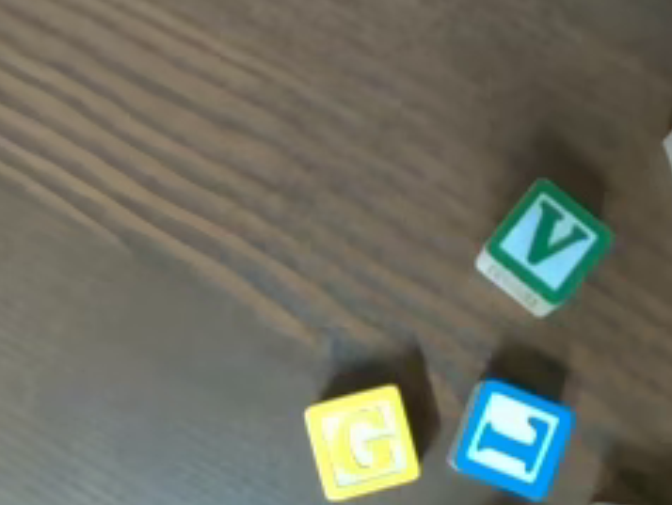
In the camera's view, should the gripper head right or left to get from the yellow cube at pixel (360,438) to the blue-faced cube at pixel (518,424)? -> right
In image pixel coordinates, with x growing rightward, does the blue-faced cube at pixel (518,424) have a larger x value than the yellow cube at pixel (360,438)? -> yes
